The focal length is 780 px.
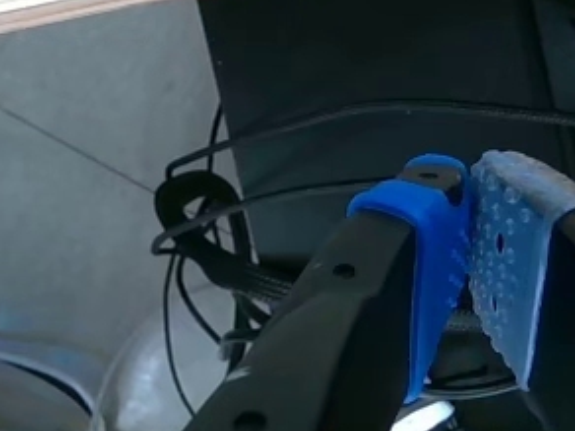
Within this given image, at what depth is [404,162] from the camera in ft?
1.218

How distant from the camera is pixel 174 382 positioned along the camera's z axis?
893 mm

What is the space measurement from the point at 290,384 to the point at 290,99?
1.001 feet

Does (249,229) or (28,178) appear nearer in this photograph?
(249,229)

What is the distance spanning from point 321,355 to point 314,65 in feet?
0.996

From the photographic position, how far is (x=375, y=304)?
0.294 feet

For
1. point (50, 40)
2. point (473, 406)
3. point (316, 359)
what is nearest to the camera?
point (316, 359)

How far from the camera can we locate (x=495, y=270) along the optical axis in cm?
12.1

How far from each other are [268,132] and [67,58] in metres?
0.570

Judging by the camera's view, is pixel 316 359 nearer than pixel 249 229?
Yes

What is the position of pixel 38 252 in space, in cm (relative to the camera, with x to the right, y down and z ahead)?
(-26.7, 3.9, 89.5)

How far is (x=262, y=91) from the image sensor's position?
372mm

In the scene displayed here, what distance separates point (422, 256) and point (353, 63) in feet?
0.902

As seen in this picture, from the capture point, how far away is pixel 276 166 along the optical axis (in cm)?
37.3

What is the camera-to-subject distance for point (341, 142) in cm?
37.1

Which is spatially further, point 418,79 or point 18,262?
point 18,262

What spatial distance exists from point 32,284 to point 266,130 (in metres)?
0.602

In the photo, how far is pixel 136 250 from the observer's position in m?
0.894

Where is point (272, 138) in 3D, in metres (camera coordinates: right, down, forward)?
(-0.006, -0.037, 0.372)

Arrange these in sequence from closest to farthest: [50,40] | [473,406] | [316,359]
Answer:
[316,359]
[473,406]
[50,40]

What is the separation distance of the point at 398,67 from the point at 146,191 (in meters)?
0.560

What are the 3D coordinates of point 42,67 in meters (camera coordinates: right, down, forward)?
(-0.262, -0.161, 0.876)

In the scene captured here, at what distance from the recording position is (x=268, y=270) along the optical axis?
0.380 metres
